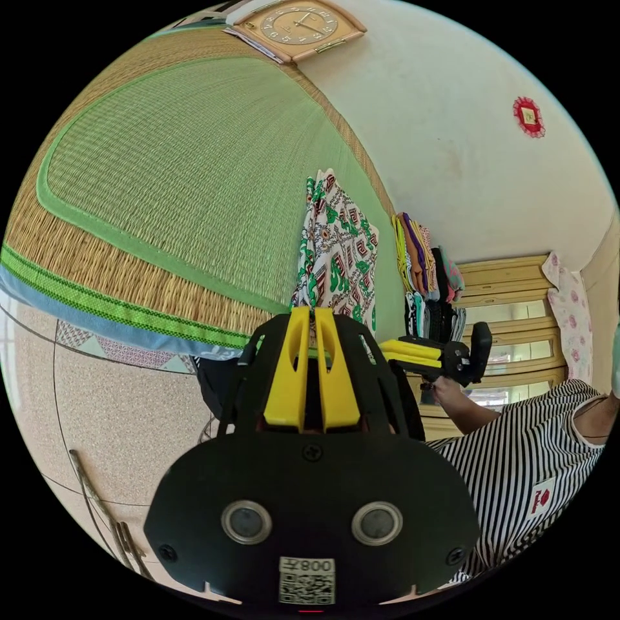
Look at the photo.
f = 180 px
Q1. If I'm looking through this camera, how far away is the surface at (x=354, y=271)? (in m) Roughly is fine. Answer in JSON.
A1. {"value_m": 0.45}

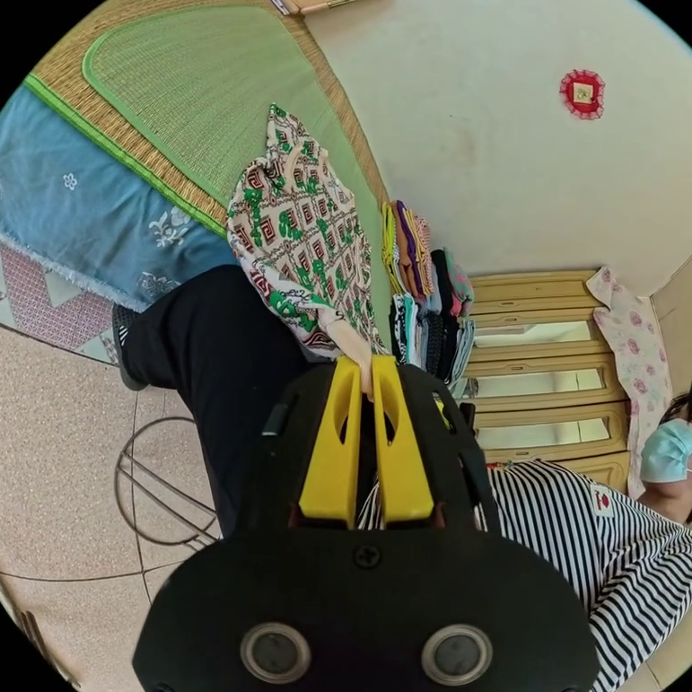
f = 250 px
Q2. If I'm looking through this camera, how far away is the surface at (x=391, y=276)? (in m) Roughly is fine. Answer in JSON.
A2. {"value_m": 1.38}

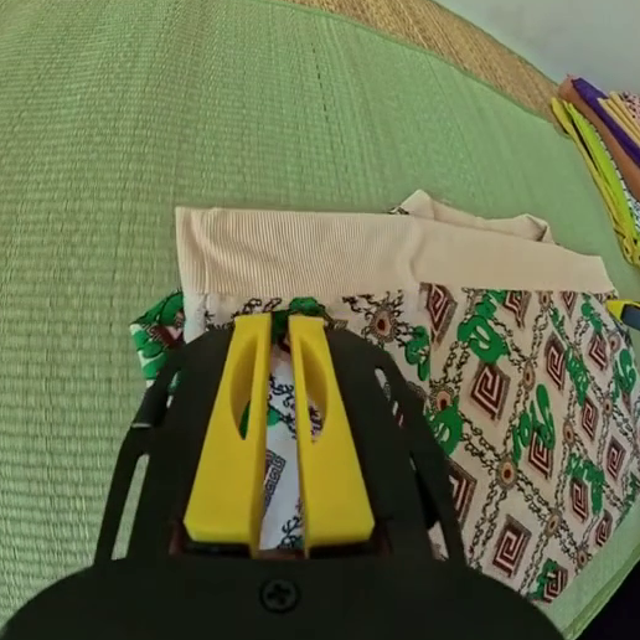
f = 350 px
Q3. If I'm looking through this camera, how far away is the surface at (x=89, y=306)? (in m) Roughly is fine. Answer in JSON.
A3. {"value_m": 0.20}

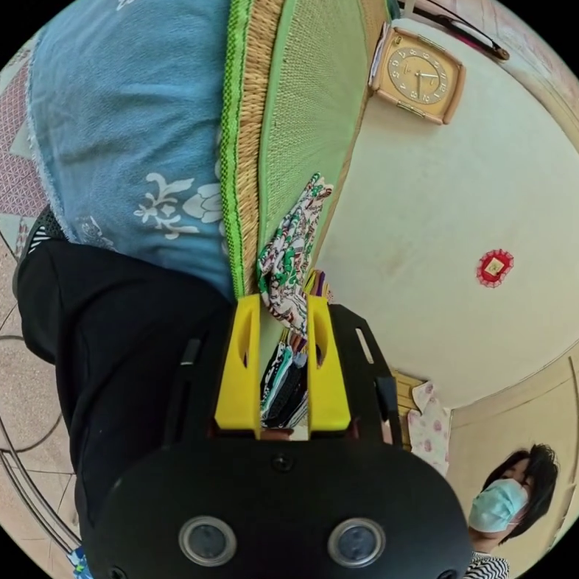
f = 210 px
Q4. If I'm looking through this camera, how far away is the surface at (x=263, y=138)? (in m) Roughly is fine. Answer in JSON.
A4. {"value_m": 0.15}

